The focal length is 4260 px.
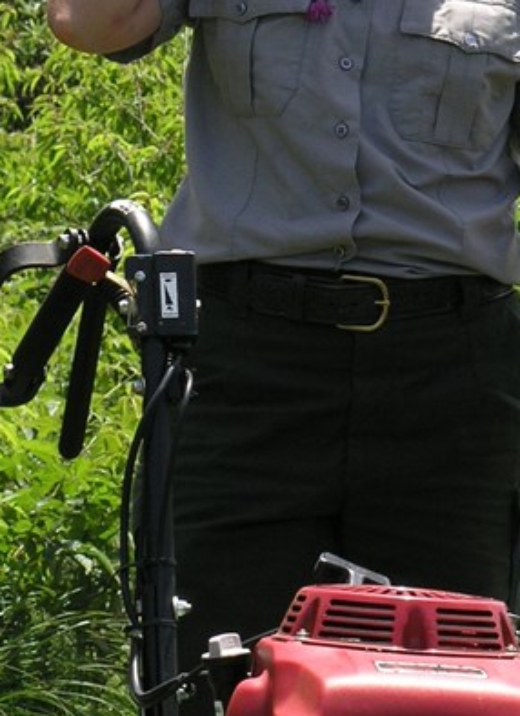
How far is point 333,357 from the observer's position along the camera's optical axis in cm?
531

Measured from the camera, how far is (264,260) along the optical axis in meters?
5.37

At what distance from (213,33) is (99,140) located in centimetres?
621

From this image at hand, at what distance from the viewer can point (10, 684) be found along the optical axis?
893cm

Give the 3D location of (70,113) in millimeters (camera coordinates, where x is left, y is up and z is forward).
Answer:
(551, 709, 12335)

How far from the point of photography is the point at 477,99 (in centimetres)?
541

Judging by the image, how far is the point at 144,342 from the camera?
4772mm

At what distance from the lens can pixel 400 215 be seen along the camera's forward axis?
5334mm

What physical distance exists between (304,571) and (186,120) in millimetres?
686

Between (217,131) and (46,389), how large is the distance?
4.79 meters

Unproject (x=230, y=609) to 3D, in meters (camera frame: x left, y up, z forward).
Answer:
(0.04, -0.31, 5.31)

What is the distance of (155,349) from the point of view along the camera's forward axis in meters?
4.76

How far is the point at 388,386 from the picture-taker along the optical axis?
17.5 ft

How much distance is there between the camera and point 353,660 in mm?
3899

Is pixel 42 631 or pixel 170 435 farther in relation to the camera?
pixel 42 631

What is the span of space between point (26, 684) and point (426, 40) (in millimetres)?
3657

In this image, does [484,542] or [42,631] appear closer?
[484,542]

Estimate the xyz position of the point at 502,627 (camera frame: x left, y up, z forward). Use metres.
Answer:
(-0.23, -0.26, 4.12)

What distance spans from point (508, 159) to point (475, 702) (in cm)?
185

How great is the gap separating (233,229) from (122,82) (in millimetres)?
7007
